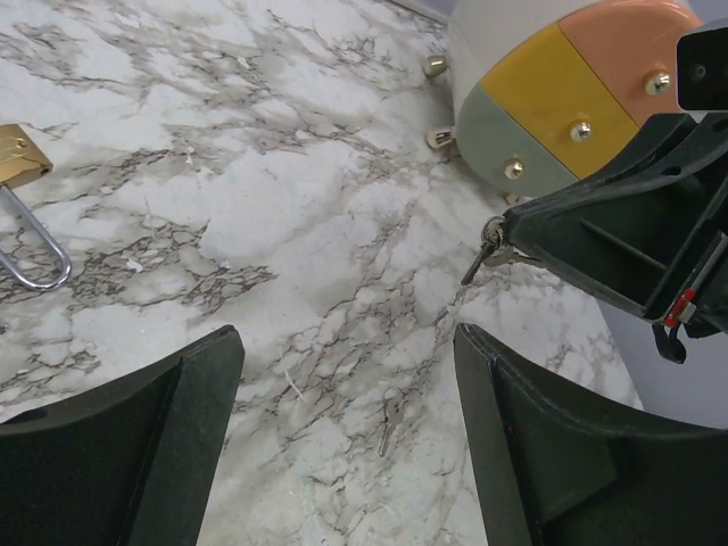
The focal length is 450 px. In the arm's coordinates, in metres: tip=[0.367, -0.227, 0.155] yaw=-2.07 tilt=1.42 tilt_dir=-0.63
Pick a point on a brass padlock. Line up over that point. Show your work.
Brass padlock: pixel (24, 164)
Where the gripper would land: (189, 407)
Offset right in the image: about -0.107 m
Offset up in the image: about 0.101 m
Image right, in the arm's axes = (cos(yaw), sin(yaw)) = (cos(-2.07), sin(-2.07)) = (-0.479, -0.878)
Image up, in the arm's axes = (-sin(yaw), cos(yaw)) = (0.878, -0.479)
Move = offset right * image right + offset up * image up = -0.107 * (-0.479, -0.878) + 0.101 * (0.878, -0.479) = (0.140, 0.046) m
Goal = tip + move = (0.367, -0.227) + (0.140, 0.046) = (0.507, -0.181) m
Distance to move = sqrt(0.140^2 + 0.046^2) = 0.147 m
Lined up to begin with (within 0.02 m)? 0.147 >= 0.02, so no
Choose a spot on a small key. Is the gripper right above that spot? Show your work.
Small key: pixel (393, 406)
Where the gripper would land: (189, 407)
Offset right in the image: about 0.154 m
Offset up in the image: about 0.021 m
Image right, in the arm's axes = (cos(yaw), sin(yaw)) = (cos(-2.07), sin(-2.07)) = (-0.479, -0.878)
Image up, in the arm's axes = (-sin(yaw), cos(yaw)) = (0.878, -0.479)
Move = offset right * image right + offset up * image up = 0.154 * (-0.479, -0.878) + 0.021 * (0.878, -0.479) = (-0.055, -0.145) m
Goal = tip + move = (0.367, -0.227) + (-0.055, -0.145) = (0.312, -0.372) m
Distance to move = sqrt((-0.055)^2 + (-0.145)^2) = 0.155 m
Lined up (within 0.02 m)? 0.155 >= 0.02, so no
